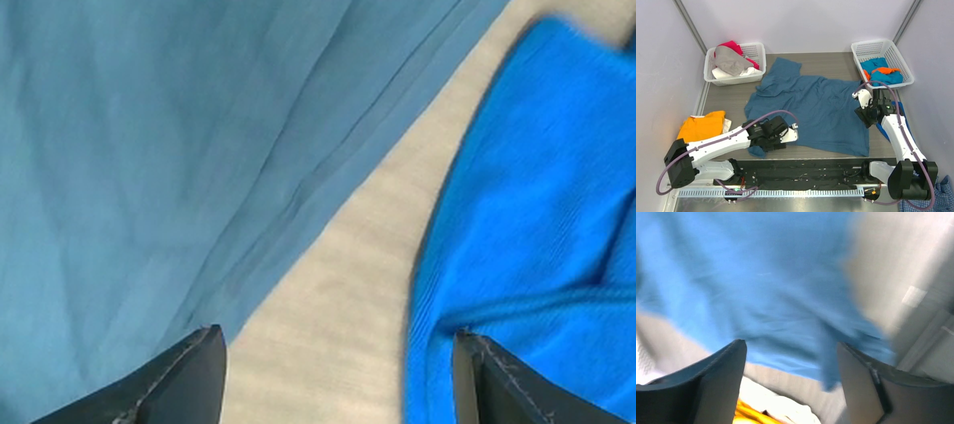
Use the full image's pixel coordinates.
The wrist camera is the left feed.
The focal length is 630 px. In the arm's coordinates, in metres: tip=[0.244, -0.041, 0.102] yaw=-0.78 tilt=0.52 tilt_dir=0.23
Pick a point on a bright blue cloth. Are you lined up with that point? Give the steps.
Bright blue cloth: at (608, 256)
Where the gripper would land: (272, 221)
Offset right in the picture ≈ 0.139 m
Offset up in the picture ≈ -0.024 m
Picture right, in the arm's axes = (cos(yaw), sin(yaw)) = (cos(-0.78), sin(-0.78)) = (0.711, -0.703)
Picture up, in the arm's axes = (-sin(yaw), cos(yaw)) = (0.703, 0.711)
Move = offset right × picture right + offset up × picture up = 0.139 × (0.711, -0.703) + (-0.024) × (0.703, 0.711) = (0.082, -0.115) m
Target = tip + move = (0.244, -0.041) + (0.082, -0.115) = (0.326, -0.156) m
Length of the move = √(0.082² + (-0.115)²) = 0.141 m
Lined up (within 0.02 m)? 0.141 ≥ 0.02, so no
